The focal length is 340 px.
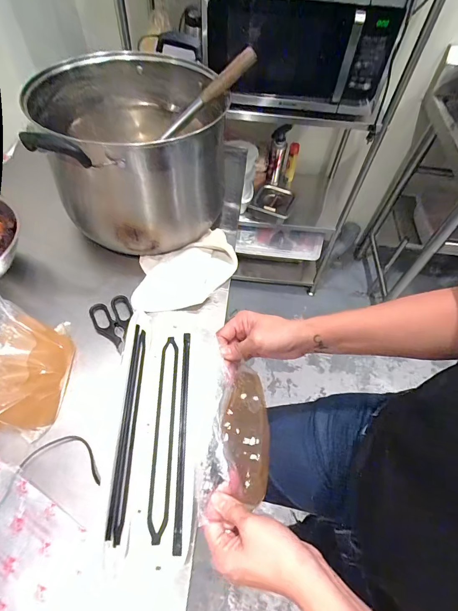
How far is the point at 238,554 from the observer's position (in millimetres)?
305

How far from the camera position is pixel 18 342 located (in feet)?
1.582

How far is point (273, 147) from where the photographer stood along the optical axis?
129.7 centimetres

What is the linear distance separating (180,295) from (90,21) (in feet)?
4.234

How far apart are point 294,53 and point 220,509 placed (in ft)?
3.719

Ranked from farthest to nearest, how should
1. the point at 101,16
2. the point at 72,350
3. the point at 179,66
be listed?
the point at 101,16, the point at 179,66, the point at 72,350

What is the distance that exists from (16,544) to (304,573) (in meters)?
0.348

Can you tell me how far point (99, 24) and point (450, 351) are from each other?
160.6cm

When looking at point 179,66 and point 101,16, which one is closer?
point 179,66

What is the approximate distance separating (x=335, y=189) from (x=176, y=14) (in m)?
0.920

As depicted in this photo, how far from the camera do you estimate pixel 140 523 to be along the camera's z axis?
398mm

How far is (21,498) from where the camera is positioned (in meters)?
0.427

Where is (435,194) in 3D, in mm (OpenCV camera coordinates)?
(880, -472, 1434)

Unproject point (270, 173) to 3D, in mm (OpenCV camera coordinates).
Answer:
(171, -549, 1394)

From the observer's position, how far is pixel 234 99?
36.23 inches

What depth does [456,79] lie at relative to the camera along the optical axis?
3.752 ft

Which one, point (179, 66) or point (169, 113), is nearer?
point (179, 66)

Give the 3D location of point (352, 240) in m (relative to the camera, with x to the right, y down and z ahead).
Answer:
(0.621, -0.326, 1.684)

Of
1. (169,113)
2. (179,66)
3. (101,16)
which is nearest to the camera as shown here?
(179,66)

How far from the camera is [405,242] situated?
53.95 inches

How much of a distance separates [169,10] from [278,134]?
0.536 m

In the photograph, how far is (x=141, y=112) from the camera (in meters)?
0.690

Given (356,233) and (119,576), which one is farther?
(356,233)
